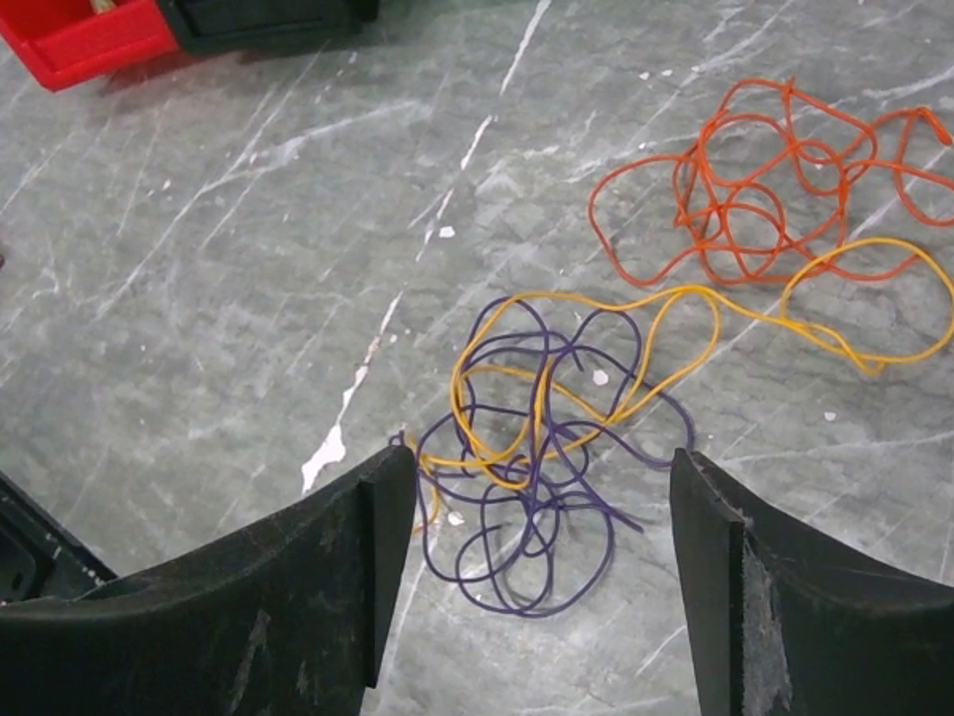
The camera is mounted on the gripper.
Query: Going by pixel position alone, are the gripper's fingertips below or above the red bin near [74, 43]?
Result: Below.
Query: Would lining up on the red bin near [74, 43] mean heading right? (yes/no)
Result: No.
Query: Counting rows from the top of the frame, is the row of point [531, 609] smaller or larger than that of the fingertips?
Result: Larger.
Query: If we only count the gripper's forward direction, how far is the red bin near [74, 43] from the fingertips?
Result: 0.336 metres.
